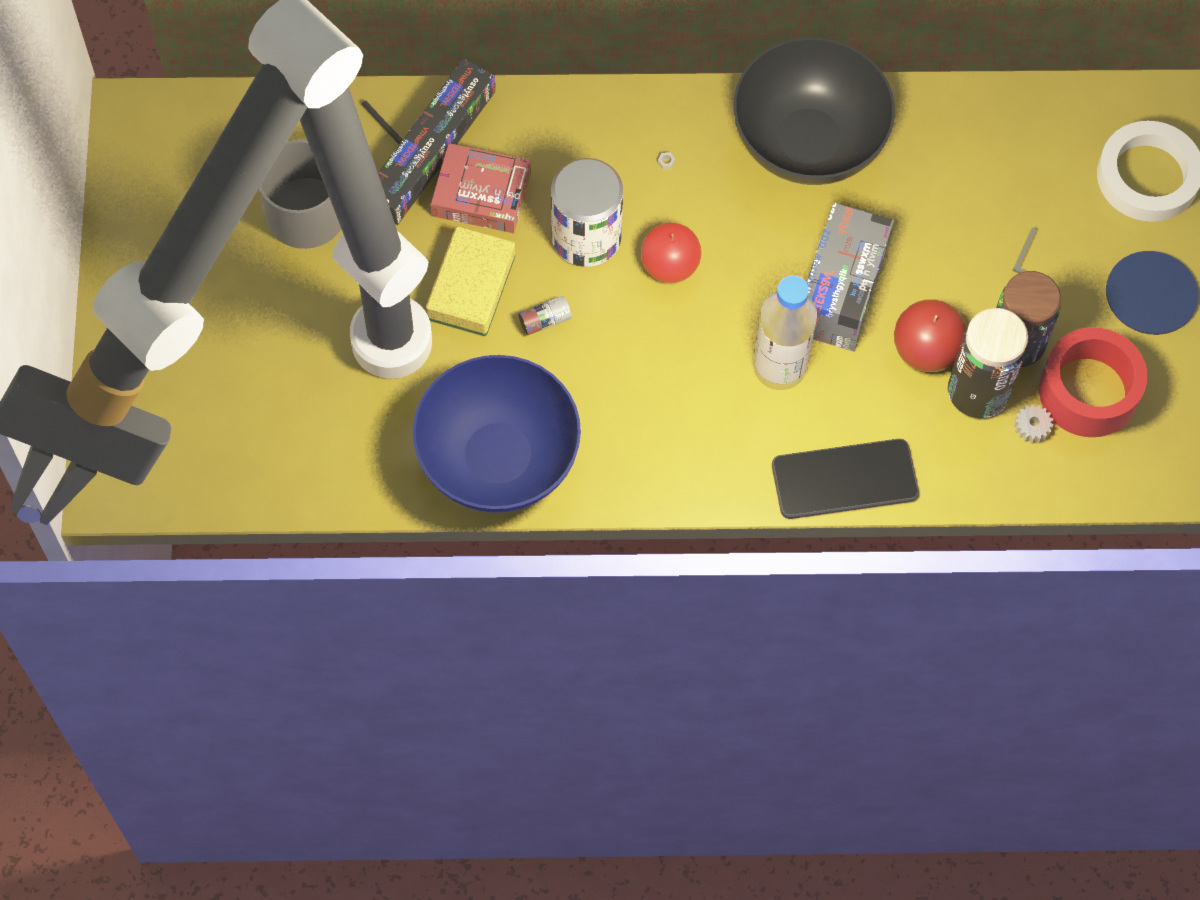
the battery @ x=544, y=315 observed depth: 2.74 m.
the box @ x=434, y=136 observed depth: 2.81 m.
the sponge @ x=471, y=281 observed depth: 2.75 m.
point x=515, y=548 observed depth: 3.44 m.
point x=583, y=792 observed depth: 3.01 m.
the can @ x=586, y=212 observed depth: 2.69 m.
